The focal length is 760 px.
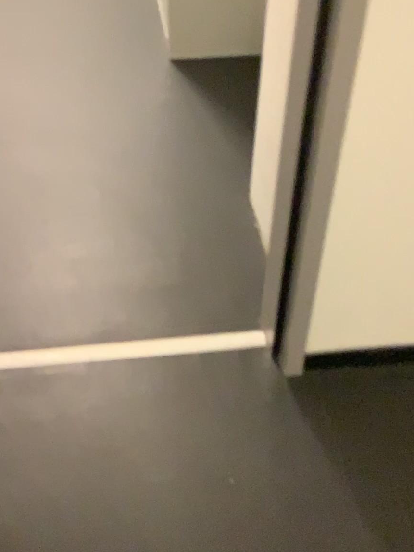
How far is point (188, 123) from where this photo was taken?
2130 millimetres

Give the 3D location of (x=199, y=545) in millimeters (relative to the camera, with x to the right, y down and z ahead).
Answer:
(-11, 422, 1200)

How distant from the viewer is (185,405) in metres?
1.40

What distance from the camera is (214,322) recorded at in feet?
5.12

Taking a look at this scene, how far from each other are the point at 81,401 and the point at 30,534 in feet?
0.88

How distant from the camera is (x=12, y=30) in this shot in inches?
100

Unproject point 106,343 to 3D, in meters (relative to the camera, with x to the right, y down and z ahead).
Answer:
(-0.20, 0.13, 1.50)

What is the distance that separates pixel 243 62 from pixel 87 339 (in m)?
1.29

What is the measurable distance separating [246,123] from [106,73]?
20.0 inches

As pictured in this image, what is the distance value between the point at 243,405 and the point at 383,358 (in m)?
0.30

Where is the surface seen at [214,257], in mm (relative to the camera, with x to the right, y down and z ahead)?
(16, -42, 1705)

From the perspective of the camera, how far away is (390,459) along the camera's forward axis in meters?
1.33

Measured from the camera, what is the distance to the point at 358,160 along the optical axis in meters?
1.14

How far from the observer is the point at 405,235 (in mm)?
1269

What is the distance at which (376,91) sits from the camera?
3.50ft

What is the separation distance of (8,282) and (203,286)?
0.42 m

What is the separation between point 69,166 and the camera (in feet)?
6.40
